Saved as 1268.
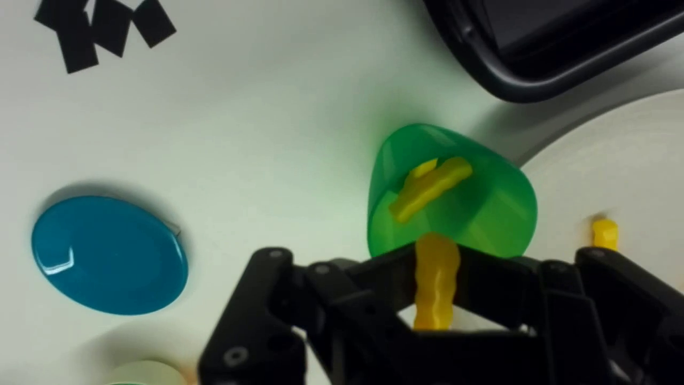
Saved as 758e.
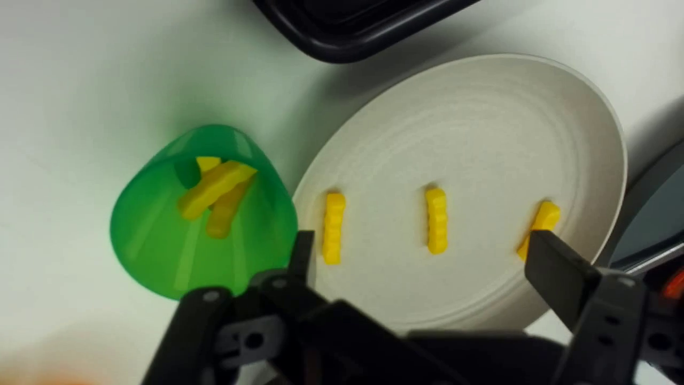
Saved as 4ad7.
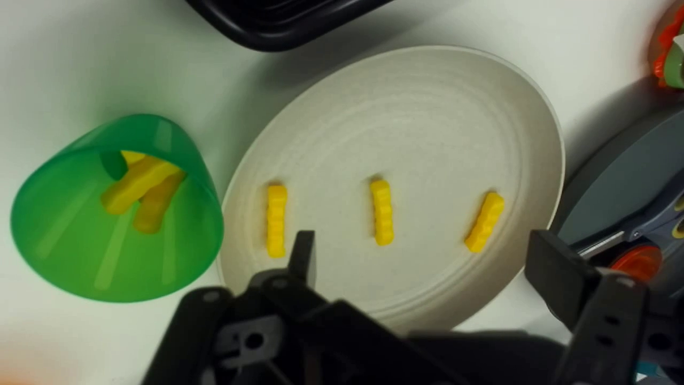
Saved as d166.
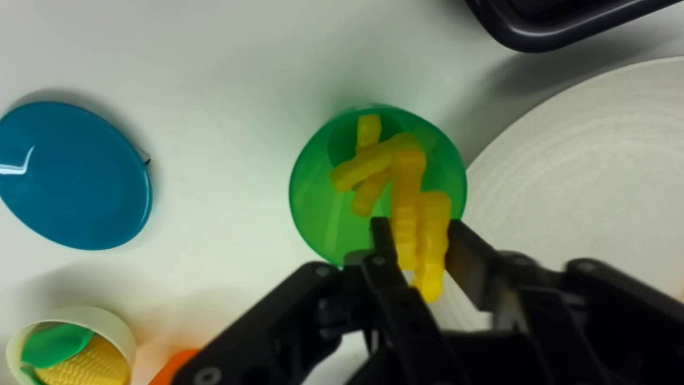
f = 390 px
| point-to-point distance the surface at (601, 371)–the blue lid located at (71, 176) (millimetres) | 281 |
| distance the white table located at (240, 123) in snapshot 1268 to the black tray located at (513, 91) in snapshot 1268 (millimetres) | 150 |
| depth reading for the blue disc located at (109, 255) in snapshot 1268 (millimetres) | 263 |
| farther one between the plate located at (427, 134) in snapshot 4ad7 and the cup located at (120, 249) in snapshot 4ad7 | plate |
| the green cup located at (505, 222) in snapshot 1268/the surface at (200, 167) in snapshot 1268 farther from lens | surface at (200, 167) in snapshot 1268 |
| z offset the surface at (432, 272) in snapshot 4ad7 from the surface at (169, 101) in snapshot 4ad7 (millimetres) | 122 |
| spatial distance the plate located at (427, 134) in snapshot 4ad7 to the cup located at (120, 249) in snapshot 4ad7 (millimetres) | 195 |
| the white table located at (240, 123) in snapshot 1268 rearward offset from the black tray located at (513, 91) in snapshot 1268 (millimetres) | 32 |
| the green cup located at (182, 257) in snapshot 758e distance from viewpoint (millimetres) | 202 |
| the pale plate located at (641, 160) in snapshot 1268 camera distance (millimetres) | 247 |
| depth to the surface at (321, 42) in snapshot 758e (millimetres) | 190 |
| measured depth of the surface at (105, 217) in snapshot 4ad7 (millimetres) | 200 |
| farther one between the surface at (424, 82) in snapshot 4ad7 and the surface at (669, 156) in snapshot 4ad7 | surface at (669, 156) in snapshot 4ad7 |
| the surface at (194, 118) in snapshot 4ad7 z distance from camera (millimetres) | 223 |
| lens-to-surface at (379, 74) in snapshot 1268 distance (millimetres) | 220 |
